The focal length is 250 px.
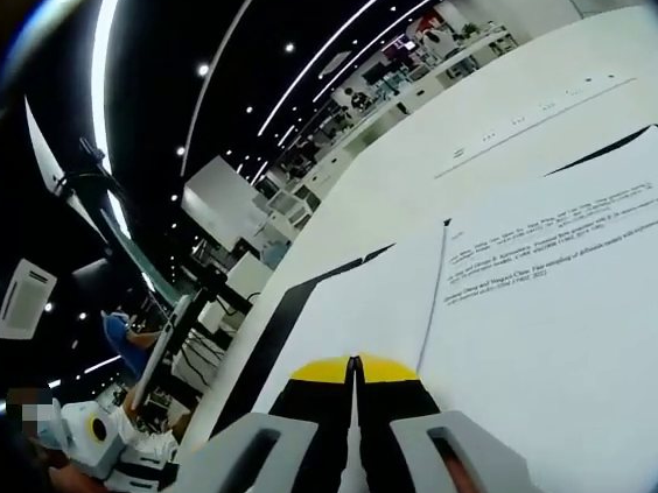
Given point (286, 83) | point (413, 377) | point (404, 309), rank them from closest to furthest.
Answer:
point (413, 377) < point (404, 309) < point (286, 83)

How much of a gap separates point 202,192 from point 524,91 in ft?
15.77

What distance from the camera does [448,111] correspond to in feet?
1.37

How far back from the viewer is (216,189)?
4277mm

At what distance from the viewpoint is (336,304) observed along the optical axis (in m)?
0.23

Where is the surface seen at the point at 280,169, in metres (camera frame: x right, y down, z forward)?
(-1.079, -1.684, 5.170)

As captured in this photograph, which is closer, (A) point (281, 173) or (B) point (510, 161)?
(B) point (510, 161)

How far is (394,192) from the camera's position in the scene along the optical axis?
1.060ft

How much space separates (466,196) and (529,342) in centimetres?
14.8

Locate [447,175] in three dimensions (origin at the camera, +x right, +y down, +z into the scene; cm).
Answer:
(12.7, -7.8, 23.7)

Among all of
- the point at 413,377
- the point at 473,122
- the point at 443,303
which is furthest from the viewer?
the point at 473,122

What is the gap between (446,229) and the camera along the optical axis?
0.16 meters

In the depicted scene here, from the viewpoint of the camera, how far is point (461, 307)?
108mm

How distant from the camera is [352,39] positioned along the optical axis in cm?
424.2

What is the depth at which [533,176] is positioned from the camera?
0.12 meters

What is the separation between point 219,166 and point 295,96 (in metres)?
2.46

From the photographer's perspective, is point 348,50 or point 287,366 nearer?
point 287,366

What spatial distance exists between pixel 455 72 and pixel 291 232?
382.9cm

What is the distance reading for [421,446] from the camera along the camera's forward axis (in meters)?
0.04

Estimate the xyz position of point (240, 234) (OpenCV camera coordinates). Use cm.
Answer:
(-155.9, -20.8, 416.8)

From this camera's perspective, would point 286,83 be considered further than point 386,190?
Yes

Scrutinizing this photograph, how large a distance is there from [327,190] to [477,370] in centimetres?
273.4

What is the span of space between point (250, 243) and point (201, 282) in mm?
3841
